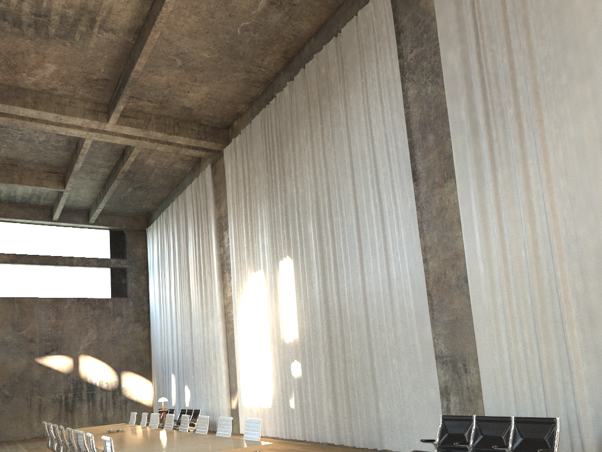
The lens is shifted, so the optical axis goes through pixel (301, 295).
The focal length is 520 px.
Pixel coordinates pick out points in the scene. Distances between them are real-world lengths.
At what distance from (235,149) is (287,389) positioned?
7297 millimetres

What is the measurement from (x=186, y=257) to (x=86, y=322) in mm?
6500

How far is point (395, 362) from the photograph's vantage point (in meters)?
9.31

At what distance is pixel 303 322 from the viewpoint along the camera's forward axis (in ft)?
39.4

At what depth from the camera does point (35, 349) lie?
20.8m

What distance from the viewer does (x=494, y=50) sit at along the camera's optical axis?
7.64 m

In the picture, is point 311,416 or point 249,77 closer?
point 311,416

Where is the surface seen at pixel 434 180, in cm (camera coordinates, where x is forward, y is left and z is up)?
(880, -228, 197)

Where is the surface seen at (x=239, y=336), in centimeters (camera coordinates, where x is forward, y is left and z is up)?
(1484, 176, -118)

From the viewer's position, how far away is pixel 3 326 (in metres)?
20.3

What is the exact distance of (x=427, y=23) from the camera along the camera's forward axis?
9.01m

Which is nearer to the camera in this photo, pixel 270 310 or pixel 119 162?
pixel 270 310

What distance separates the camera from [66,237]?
158 ft

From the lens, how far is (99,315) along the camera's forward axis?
22.3 m

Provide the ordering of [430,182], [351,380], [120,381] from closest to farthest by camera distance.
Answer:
1. [430,182]
2. [351,380]
3. [120,381]

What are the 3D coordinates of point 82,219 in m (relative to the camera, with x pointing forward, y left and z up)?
(22.28, 9.44, 3.28)

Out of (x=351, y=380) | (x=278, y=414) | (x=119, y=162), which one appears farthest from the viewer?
(x=119, y=162)

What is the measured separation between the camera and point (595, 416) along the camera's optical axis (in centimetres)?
631

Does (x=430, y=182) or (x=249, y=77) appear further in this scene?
(x=249, y=77)

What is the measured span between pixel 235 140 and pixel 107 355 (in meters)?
11.8

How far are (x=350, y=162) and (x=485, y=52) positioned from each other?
3391 millimetres

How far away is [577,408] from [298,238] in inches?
289

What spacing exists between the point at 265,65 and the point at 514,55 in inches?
288
